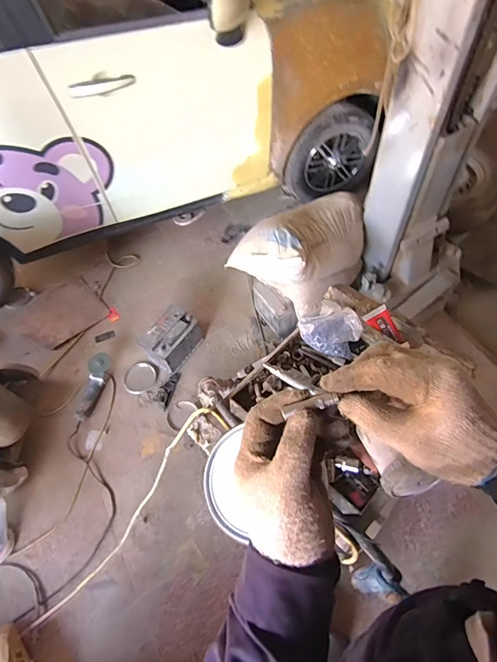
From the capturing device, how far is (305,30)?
61.42 inches

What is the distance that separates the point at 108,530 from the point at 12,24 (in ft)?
5.899

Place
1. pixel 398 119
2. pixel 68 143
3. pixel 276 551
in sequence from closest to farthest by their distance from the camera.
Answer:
pixel 276 551
pixel 398 119
pixel 68 143

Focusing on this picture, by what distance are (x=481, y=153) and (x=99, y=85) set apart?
1.932 metres

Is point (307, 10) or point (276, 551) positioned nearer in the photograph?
point (276, 551)

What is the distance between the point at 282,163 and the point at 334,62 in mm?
474

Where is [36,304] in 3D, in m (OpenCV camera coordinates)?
(-1.128, -0.141, 2.072)

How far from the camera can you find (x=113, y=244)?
2251 mm

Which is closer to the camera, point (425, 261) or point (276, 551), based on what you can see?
point (276, 551)

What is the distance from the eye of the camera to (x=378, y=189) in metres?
1.497

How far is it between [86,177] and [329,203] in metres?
1.045

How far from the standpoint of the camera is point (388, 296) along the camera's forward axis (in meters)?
1.657

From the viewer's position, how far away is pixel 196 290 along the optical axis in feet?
6.697

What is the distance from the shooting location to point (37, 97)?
1406mm

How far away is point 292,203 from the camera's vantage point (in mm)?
2322

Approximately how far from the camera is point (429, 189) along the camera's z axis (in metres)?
1.389

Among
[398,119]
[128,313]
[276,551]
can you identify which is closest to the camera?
[276,551]

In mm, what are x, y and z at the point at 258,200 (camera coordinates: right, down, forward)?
(60, -767, 2281)

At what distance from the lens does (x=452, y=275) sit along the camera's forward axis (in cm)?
167.5

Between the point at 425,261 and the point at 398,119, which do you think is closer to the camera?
the point at 398,119

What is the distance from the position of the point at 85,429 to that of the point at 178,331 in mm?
581

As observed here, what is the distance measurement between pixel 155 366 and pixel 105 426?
0.333m

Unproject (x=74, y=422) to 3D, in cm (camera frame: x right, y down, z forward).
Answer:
(-74.9, 39.7, 167.6)
